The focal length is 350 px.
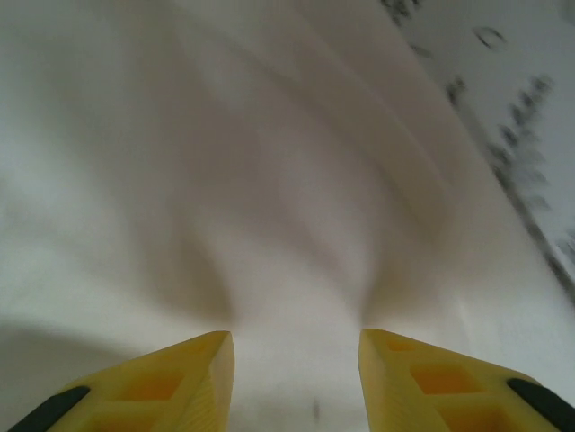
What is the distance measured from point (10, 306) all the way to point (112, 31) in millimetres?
82

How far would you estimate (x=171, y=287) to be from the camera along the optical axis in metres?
0.098

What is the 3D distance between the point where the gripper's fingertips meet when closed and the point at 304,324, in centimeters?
1.4

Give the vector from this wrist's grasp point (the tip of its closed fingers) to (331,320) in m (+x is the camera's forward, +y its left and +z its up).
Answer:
(0.014, -0.011, 0.002)

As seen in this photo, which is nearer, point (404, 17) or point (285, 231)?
point (404, 17)

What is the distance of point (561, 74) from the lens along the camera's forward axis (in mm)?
78

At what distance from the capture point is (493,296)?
0.352 feet

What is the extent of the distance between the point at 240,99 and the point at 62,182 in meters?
0.047

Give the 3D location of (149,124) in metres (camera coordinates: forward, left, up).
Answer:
(0.078, 0.031, 0.020)

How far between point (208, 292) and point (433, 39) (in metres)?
0.084

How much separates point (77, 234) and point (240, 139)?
4.9cm

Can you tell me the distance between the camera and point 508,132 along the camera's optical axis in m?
0.084

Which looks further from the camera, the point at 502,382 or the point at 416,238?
the point at 416,238

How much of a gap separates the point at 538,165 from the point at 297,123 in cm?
6.2

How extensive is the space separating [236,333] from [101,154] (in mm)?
64

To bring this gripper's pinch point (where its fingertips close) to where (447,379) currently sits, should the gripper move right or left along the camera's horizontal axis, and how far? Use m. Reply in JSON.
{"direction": "right", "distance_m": 0.030}

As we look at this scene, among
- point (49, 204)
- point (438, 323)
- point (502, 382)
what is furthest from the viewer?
point (438, 323)

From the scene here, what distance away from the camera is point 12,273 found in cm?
9.3

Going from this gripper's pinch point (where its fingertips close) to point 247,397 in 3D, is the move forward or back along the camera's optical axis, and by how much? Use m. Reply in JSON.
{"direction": "forward", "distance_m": 0.028}

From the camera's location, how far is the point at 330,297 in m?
0.103

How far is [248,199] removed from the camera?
0.287 feet

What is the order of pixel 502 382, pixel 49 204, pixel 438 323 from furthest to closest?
1. pixel 438 323
2. pixel 49 204
3. pixel 502 382

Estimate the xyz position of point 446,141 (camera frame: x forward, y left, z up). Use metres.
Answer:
(0.084, -0.037, 0.018)

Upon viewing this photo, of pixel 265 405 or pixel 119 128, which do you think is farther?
pixel 265 405

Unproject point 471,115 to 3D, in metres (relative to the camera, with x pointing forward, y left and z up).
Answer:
(0.081, -0.042, 0.024)

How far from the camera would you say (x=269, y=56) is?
73 mm

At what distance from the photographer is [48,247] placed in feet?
0.296
